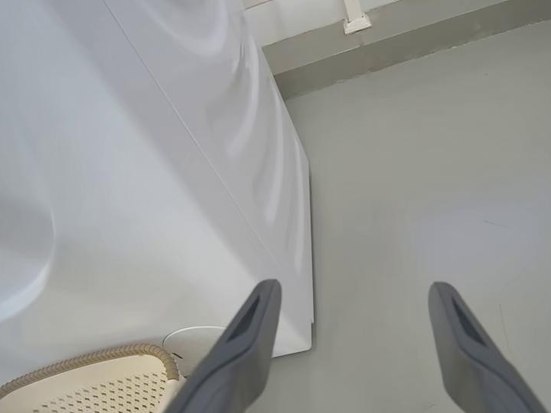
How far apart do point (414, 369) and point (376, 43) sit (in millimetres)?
712

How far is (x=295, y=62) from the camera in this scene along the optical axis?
885 mm

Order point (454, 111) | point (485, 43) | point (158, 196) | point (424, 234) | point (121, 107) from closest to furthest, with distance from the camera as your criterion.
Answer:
point (121, 107) → point (158, 196) → point (424, 234) → point (454, 111) → point (485, 43)

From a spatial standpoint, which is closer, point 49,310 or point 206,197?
point 206,197

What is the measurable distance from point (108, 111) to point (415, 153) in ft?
1.671

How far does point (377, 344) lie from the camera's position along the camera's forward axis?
1.316ft

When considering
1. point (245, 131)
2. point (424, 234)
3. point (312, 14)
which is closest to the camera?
point (245, 131)

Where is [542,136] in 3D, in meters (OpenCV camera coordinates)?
(0.415, -0.113, 0.519)

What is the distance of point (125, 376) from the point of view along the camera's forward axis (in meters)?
0.426

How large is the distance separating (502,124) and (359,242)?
1.075 ft

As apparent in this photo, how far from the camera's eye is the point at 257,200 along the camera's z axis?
39.7 centimetres

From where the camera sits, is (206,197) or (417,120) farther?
(417,120)

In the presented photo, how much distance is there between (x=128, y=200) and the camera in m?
0.284

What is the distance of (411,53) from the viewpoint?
821 mm

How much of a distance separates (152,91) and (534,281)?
1.352 ft

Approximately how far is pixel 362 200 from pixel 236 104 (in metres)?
0.273

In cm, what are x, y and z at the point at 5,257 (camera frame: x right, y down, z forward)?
(-23.3, 4.5, 36.1)

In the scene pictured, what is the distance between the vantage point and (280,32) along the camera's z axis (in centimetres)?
95.7

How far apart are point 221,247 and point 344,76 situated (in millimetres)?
683

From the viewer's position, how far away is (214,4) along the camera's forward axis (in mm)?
427

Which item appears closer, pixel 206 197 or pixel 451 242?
pixel 206 197

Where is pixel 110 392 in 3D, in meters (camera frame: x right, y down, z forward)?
(-0.188, 0.215, 0.449)

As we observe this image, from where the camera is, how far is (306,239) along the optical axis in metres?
0.536
